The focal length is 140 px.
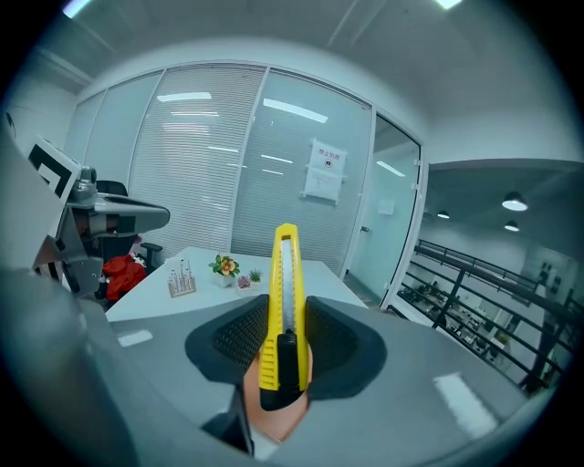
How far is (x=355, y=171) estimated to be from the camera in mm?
1108

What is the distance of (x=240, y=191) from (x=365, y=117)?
1.36 meters

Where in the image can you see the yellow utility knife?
(283, 301)

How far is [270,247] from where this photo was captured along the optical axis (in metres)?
1.13

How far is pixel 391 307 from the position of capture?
150.5 cm

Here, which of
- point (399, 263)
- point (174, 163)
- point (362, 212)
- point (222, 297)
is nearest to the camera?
point (222, 297)

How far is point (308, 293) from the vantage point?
600 mm

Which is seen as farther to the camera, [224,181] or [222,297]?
[224,181]

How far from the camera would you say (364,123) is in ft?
3.37

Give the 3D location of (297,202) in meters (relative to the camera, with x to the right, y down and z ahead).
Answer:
(0.071, -0.226, 1.088)

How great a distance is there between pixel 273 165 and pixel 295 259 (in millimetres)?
1032

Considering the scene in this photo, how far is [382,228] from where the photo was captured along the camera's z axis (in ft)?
4.70

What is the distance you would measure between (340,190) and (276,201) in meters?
0.56

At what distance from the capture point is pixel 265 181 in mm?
1018

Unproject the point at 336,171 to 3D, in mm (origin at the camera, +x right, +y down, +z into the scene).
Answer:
(395, -489, 1075)

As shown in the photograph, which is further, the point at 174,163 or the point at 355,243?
the point at 355,243

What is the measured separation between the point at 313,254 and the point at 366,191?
0.76 metres

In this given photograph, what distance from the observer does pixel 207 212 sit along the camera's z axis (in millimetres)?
985
